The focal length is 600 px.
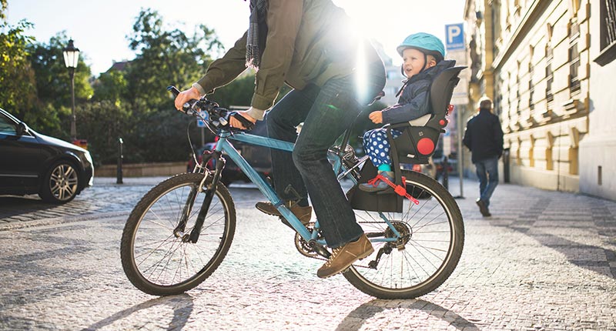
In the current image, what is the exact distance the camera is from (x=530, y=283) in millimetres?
3875

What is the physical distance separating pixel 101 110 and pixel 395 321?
29698 millimetres

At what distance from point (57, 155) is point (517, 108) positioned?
1732 cm

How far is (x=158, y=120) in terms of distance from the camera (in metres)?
34.8

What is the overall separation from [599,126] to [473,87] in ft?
82.1

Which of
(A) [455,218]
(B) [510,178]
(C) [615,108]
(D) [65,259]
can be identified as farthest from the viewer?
(B) [510,178]

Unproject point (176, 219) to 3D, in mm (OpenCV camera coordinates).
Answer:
(-737, 305, 3381)

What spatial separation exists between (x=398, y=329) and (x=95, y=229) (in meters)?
4.50

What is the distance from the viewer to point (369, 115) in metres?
3.43

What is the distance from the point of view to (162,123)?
34312mm

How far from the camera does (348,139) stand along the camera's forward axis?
351 centimetres

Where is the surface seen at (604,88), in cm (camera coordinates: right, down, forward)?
(565, -147, 1148)

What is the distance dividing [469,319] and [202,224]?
153cm

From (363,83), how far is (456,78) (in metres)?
0.55

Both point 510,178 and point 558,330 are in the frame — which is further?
point 510,178

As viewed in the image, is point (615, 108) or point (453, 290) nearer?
point (453, 290)

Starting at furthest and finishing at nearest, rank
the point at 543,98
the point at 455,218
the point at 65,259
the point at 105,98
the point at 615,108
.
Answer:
the point at 105,98 → the point at 543,98 → the point at 615,108 → the point at 65,259 → the point at 455,218

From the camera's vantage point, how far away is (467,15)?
1724 inches

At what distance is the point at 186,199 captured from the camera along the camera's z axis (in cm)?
341

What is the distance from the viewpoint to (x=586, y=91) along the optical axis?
12.7 meters

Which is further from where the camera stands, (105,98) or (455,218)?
(105,98)

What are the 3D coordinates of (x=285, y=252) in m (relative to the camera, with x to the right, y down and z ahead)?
(-0.19, 0.73, 5.09)

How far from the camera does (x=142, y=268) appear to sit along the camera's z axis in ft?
10.8
